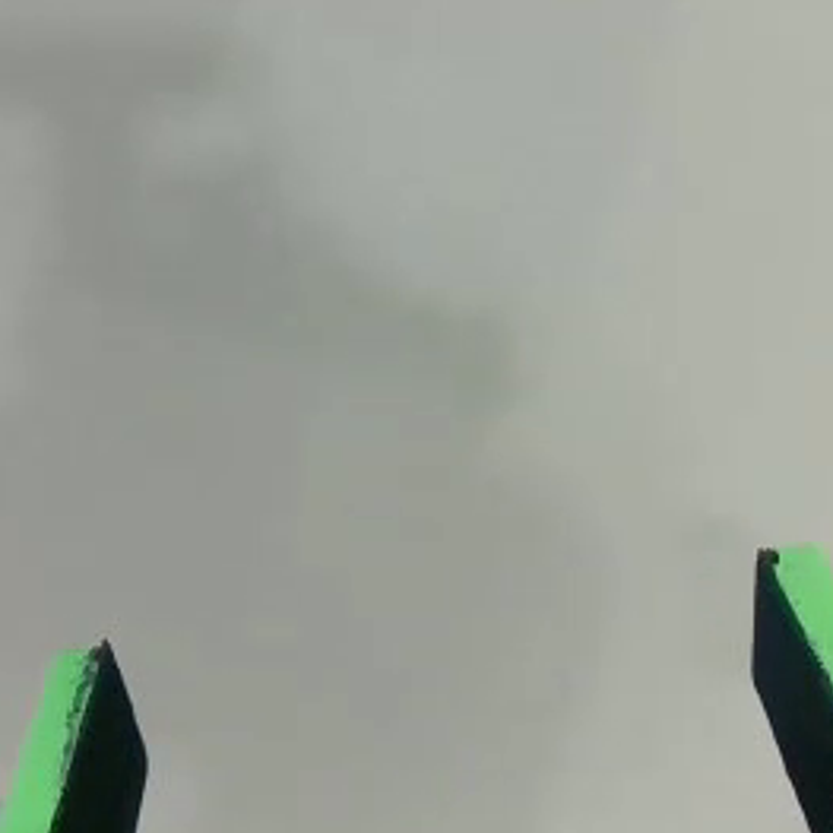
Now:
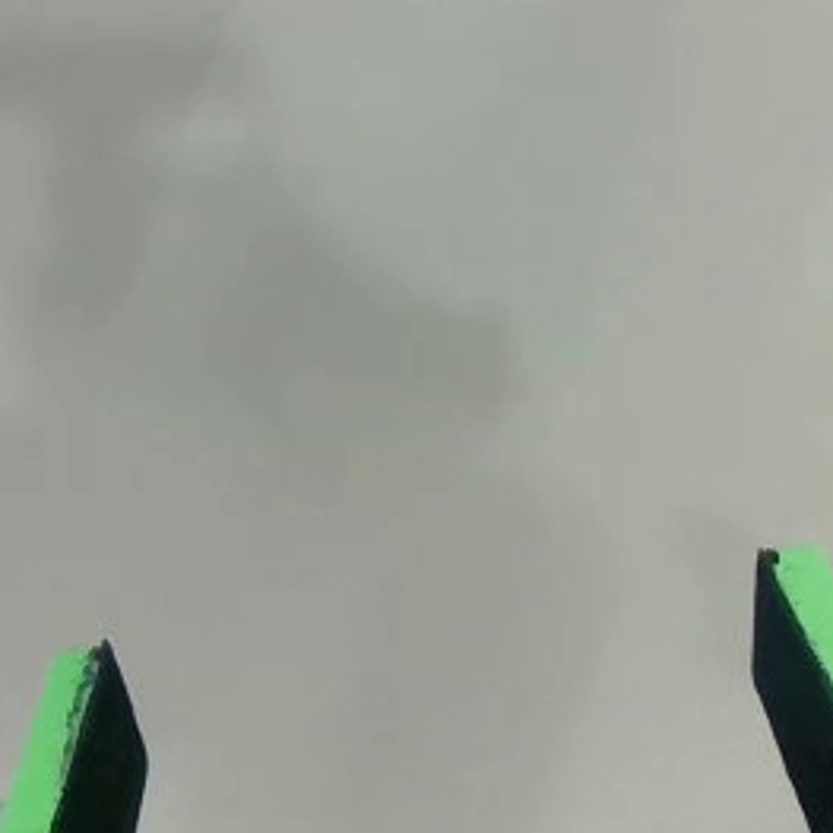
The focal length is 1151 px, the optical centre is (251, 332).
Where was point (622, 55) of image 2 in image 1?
[621, 52]
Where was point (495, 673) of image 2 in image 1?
[494, 670]
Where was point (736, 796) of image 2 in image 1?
[735, 795]
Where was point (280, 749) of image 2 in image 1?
[278, 746]
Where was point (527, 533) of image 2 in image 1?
[526, 531]
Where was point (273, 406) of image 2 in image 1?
[272, 403]
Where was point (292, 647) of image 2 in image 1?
[291, 644]
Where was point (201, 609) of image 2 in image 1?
[199, 606]
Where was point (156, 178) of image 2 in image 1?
[155, 174]
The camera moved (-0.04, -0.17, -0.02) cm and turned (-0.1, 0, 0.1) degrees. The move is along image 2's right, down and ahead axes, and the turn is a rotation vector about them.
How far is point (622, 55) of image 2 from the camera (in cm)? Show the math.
Match in image 1: (621, 52)
Lens distortion: too large to triangulate
Depth by eye ≈ 31.2 cm
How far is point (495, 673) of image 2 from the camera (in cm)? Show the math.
Match in image 1: (494, 670)
Lens distortion: too large to triangulate
Depth by eye ≈ 35.2 cm
